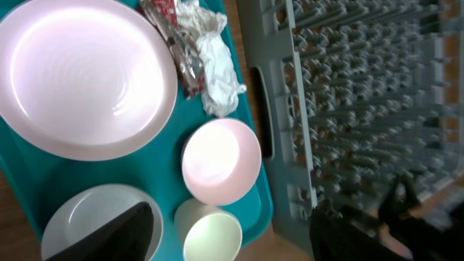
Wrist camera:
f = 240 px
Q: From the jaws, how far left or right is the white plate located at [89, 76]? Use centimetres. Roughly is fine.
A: Seen from the wrist camera, the white plate located at [89, 76] is offset from the fingertips by 17 cm to the left.
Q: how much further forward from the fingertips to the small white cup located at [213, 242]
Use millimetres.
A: For the fingertips to be even with the small white cup located at [213, 242], the arm must advance 155 mm.
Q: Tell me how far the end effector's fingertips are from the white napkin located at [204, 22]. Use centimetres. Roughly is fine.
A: The Euclidean distance from the gripper fingertips to the white napkin located at [204, 22] is 29 cm.
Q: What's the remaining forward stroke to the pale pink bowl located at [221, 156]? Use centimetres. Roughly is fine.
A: Along where the gripper points, the separation between its tips and the pale pink bowl located at [221, 156] is 24 cm.
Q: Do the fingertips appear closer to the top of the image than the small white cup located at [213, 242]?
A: Yes.
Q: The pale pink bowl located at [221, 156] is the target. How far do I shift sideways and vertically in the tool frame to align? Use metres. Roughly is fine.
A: In the end effector's frame, pointing the fingers straight at the pale pink bowl located at [221, 156] calls for a shift of 0.02 m to the left and 0.13 m down.
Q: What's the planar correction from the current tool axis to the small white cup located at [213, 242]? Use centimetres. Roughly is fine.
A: Aligning the claw with the small white cup located at [213, 242] in gripper coordinates takes 3 cm to the left and 21 cm down.
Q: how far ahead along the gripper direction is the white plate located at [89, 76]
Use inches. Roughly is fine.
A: Counting only the direction the gripper points, the white plate located at [89, 76] is ahead of the jaw tips by 8 in.
